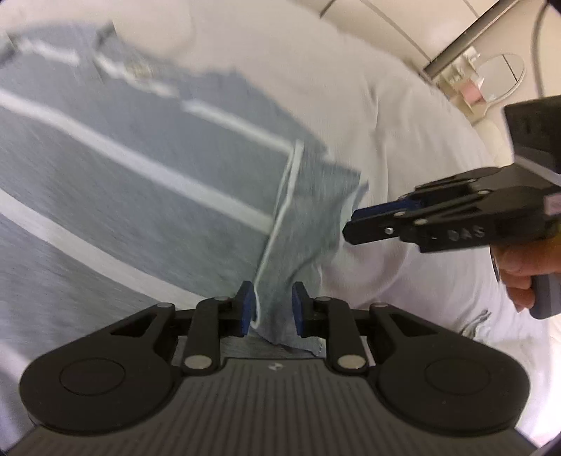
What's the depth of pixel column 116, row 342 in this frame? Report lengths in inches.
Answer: Roughly 2.4 inches from the viewpoint.
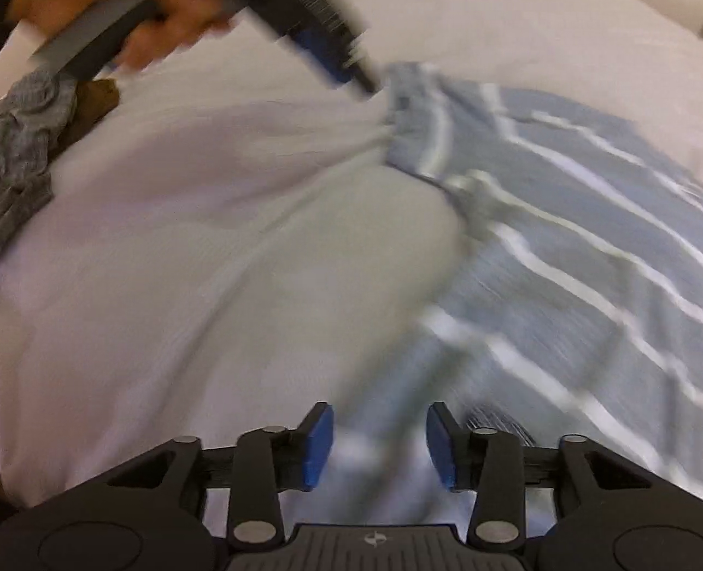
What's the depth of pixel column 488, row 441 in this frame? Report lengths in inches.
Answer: Roughly 3.5 inches from the viewpoint.
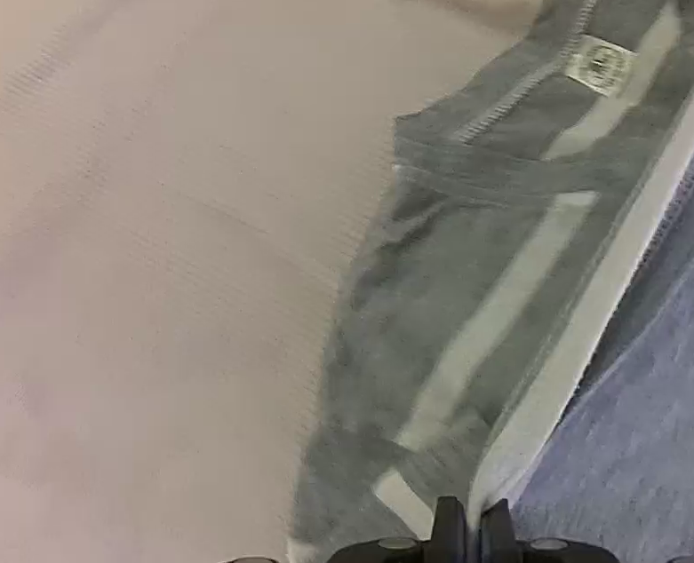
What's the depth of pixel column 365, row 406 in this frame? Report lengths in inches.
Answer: Roughly 10.0 inches from the viewpoint.
